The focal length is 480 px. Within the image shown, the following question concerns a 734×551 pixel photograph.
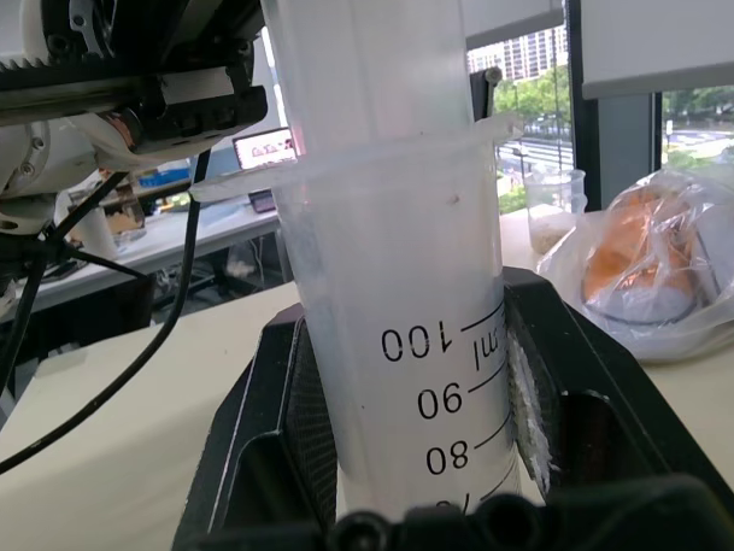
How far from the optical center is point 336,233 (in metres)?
0.069

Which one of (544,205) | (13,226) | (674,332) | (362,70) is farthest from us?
(544,205)

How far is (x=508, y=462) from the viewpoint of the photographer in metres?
0.084

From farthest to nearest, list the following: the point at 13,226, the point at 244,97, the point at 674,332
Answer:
1. the point at 674,332
2. the point at 13,226
3. the point at 244,97

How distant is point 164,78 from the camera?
109mm

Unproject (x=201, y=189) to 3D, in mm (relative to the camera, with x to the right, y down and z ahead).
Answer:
(-24, -12, 69)

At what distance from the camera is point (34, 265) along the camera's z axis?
22.0cm

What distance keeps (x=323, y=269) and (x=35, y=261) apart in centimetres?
21.0

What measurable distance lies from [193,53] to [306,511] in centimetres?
10.0

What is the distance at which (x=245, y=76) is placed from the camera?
0.119 metres

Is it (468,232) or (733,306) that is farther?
(733,306)

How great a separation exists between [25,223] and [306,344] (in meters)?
0.188

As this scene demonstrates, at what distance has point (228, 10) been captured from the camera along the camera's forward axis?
9.6cm

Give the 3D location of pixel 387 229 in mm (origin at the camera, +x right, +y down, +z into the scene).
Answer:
(3, -6, 67)

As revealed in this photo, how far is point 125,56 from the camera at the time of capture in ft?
0.346

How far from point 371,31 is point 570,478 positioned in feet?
0.219

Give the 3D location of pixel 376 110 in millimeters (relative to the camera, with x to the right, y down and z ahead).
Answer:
(1, -23, 67)

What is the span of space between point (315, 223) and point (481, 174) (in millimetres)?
26

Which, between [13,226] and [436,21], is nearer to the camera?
[436,21]

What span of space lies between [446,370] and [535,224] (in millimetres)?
516

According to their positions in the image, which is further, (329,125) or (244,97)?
(244,97)

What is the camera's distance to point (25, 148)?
0.178m

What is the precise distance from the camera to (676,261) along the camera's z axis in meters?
0.329
